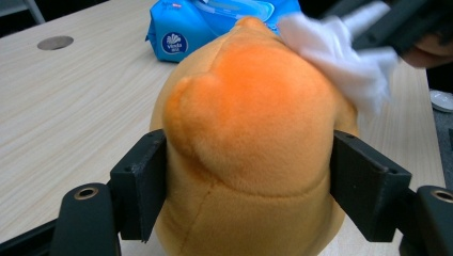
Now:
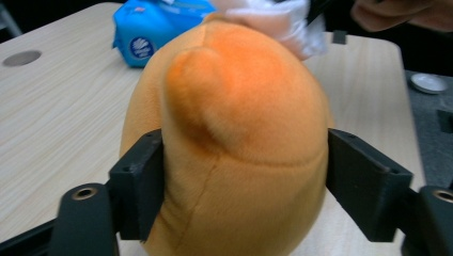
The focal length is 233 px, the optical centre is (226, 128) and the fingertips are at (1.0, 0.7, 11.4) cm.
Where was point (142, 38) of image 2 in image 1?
[176, 34]
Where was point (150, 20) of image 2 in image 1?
[185, 17]
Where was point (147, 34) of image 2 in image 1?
[182, 30]
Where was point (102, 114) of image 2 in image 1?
[133, 104]
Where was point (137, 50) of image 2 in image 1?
[169, 45]
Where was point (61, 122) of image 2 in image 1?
[94, 108]
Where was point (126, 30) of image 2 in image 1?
[161, 24]
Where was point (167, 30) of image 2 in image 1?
[201, 28]
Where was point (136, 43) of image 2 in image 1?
[169, 38]
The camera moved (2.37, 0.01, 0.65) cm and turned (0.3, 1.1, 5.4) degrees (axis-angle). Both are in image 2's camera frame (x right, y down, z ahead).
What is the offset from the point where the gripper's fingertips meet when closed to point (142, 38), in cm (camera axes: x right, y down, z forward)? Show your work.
Same point in image 1: (176, 34)
Lens distortion: small
With the camera's turn undone = (176, 34) rotated by (-0.3, -1.1, -5.4) degrees = (163, 40)
Shift in x = 163 - 142 = 21 px
Pixels from centre = 163 - 226 = -63 px
Depth = (focal length * move right - pixels from centre * move ahead) / shift = (233 * 2.37 - (-63) * 0.65) / 21 = (552.21 - (-40.95)) / 21 = 593.16 / 21 = 28.2 cm
Right of the camera = (x - centre x) * depth / focal length = (142 - 226) * 28.2 / 233 = -10.2 cm
Down from the camera = (y - centre y) * depth / focal length = (38 - 128) * 28.2 / 233 = -10.9 cm
Offset = (right, down, depth) - fingertips = (-10.2, -10.9, 28.2) - (1.0, 0.7, 11.4) = (-11.2, -11.6, 16.8) cm
Between the fingers? no
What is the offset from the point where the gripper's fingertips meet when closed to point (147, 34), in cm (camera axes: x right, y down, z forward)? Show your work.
Same point in image 1: (182, 30)
Lens distortion: small
With the camera's turn undone = (182, 30) rotated by (-0.3, -1.1, -5.4) degrees = (168, 36)
Shift in x = 168 - 147 = 21 px
Pixels from centre = 168 - 226 = -58 px
Depth = (focal length * move right - pixels from centre * move ahead) / shift = (233 * 2.37 - (-58) * 0.65) / 21 = (552.21 - (-37.7)) / 21 = 589.91 / 21 = 28.1 cm
Right of the camera = (x - centre x) * depth / focal length = (147 - 226) * 28.1 / 233 = -9.5 cm
Down from the camera = (y - centre y) * depth / focal length = (34 - 128) * 28.1 / 233 = -11.3 cm
Offset = (right, down, depth) - fingertips = (-9.5, -11.3, 28.1) - (1.0, 0.7, 11.4) = (-10.5, -12.0, 16.7) cm
Between the fingers? no
